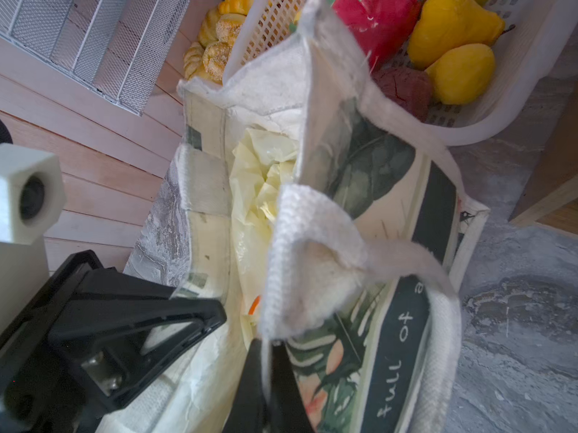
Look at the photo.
The offset in depth of the spot at pixel [107, 36] relative to the spot at pixel [33, 287] is 10.2 in.
The distance from the camera to the spot at pixel [201, 117] is 5.8 in.
The distance from the camera to the spot at pixel [433, 97] is 11.2 in.
The camera's distance to the spot at pixel [275, 82] comes out to 4.5 in.
The range from the camera to the spot at pixel [172, 99] is 22.3 in.
The range from the camera to the spot at pixel [509, 224] is 10.7 in.
In the real scene, the spot at pixel [107, 36] and the spot at pixel [275, 82] are separated by 18.1 in, point to point.
